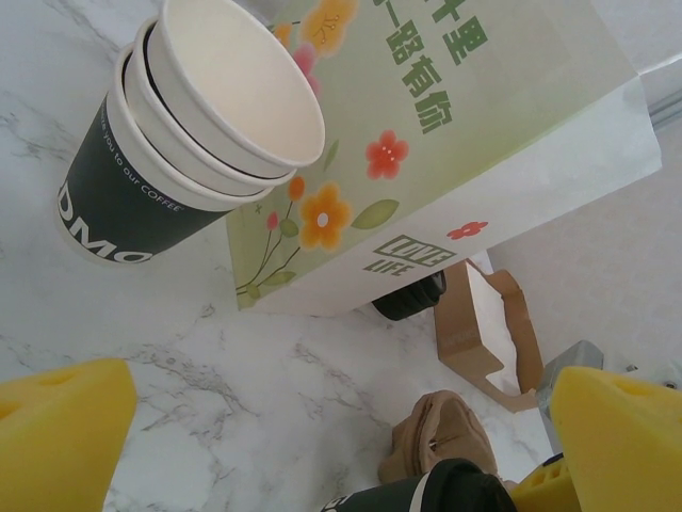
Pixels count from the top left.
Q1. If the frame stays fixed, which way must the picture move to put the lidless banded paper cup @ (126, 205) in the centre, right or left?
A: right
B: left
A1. A: right

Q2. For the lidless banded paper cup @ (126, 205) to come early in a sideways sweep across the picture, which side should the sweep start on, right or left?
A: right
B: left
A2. B: left

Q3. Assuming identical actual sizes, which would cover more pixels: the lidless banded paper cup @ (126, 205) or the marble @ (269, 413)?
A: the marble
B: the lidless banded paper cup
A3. B: the lidless banded paper cup

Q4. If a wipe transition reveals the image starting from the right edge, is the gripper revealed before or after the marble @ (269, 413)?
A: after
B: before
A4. B: before

